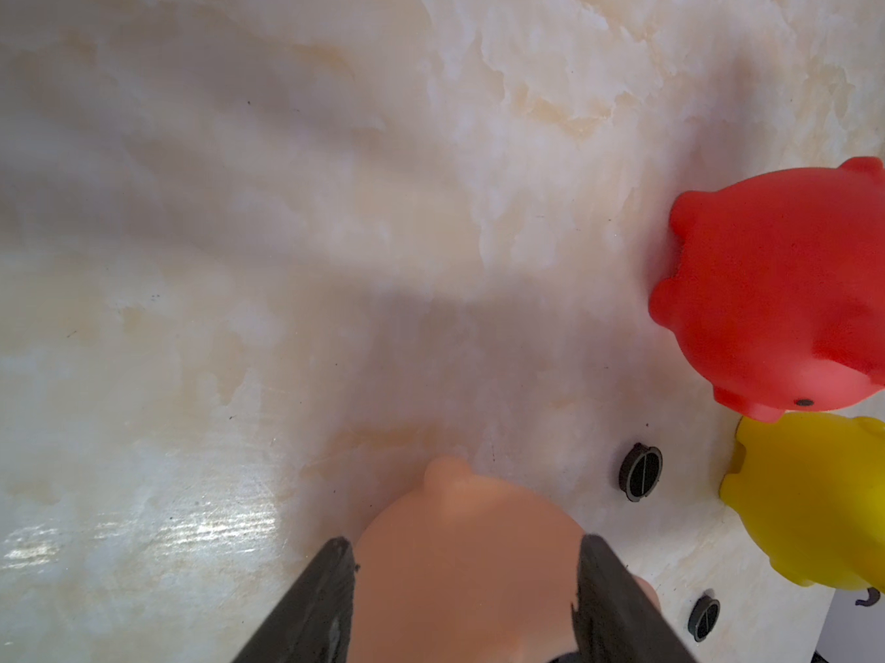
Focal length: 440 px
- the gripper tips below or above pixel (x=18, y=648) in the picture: Above.
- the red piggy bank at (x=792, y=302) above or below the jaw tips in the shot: Above.
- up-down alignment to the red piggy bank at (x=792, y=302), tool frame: Up by 0.7 centimeters.
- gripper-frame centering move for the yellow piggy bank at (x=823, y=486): Right by 24.4 centimeters / down by 14.2 centimeters.
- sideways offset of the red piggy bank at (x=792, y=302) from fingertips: Right by 14.4 centimeters.
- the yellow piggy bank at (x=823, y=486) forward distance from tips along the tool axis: 15.3 centimeters.
